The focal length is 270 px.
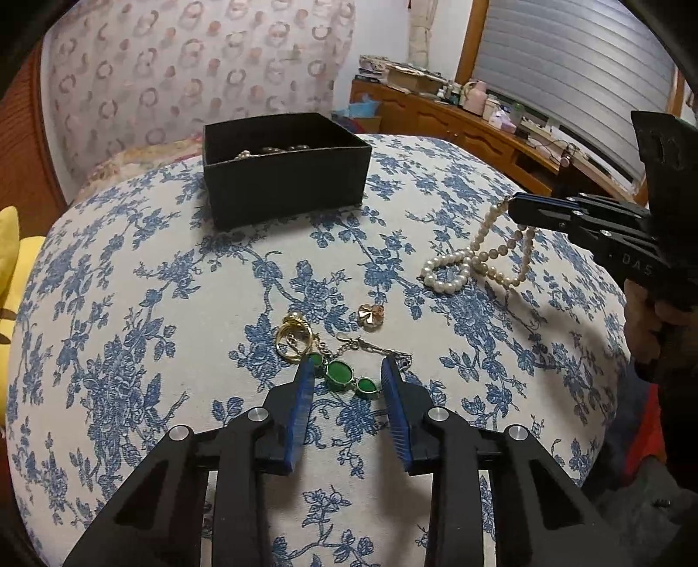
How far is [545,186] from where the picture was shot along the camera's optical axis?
0.914 metres

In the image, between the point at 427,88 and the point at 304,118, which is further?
the point at 427,88

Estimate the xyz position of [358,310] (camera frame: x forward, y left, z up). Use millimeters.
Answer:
(154, -6, -8)

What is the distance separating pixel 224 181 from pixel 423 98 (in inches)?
68.78

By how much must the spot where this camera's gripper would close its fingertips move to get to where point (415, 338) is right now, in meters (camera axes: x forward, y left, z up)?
(0.020, -0.039, 0.011)

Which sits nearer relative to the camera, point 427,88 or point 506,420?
point 506,420

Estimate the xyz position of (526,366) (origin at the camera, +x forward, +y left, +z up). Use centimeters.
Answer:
(14.6, -11.8, -4.7)

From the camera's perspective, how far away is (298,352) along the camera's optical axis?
0.134m

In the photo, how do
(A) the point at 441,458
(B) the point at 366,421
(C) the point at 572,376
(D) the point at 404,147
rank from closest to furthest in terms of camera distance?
(A) the point at 441,458 → (B) the point at 366,421 → (C) the point at 572,376 → (D) the point at 404,147

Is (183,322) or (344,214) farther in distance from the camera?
(344,214)

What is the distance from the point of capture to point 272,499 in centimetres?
8.7

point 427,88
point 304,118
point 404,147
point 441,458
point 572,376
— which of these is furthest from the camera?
point 427,88

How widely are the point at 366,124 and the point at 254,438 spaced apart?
6.556 feet

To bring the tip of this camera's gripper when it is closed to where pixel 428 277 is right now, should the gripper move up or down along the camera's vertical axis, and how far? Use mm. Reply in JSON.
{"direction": "up", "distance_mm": 48}

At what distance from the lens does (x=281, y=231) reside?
193mm

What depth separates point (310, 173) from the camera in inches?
7.19

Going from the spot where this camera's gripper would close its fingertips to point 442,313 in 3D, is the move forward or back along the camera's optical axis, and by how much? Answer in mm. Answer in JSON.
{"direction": "forward", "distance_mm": 34}

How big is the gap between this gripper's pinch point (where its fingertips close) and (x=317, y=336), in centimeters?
2.4

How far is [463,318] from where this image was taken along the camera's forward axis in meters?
0.164

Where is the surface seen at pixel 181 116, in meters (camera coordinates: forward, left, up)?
(1.291, 1.174, 1.270)

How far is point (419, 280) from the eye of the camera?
180mm

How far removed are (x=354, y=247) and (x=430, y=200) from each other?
4.76 inches

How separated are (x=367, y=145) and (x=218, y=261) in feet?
0.464

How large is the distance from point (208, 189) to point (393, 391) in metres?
0.165

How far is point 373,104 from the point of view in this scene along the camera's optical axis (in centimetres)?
158.8

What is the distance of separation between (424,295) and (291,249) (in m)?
0.096

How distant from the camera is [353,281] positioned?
0.171 meters
